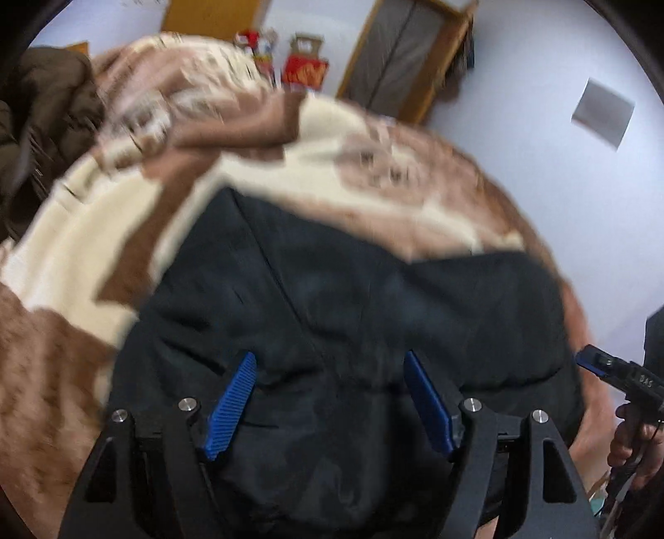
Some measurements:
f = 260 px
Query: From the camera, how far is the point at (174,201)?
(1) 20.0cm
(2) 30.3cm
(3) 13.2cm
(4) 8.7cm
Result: (2) 30.3cm
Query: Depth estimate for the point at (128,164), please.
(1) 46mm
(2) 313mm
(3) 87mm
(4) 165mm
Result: (2) 313mm
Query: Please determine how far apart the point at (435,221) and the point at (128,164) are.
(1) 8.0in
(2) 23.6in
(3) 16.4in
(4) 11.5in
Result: (2) 23.6in
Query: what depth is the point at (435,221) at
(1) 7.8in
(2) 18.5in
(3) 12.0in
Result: (2) 18.5in
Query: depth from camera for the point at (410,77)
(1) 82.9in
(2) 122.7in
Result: (1) 82.9in
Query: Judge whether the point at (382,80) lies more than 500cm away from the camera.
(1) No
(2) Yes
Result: (1) No
